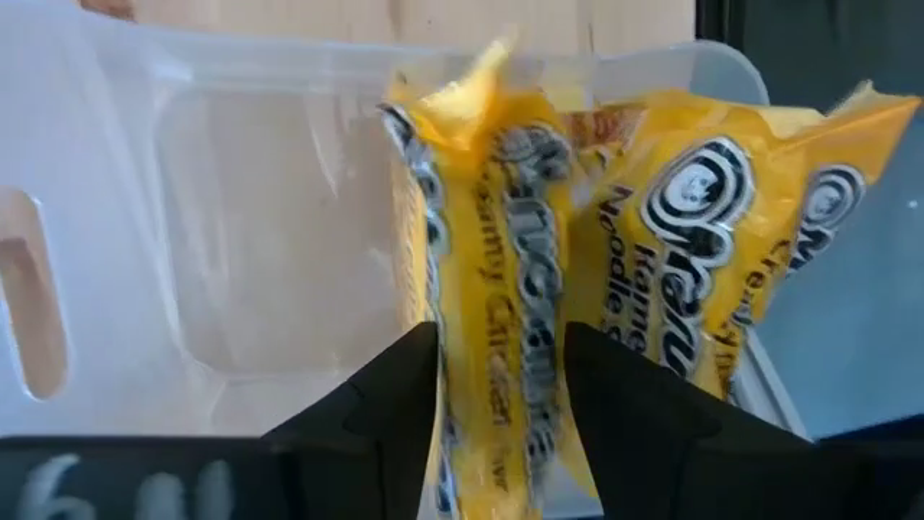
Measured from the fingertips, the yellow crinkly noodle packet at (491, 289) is 0.9 inches away.
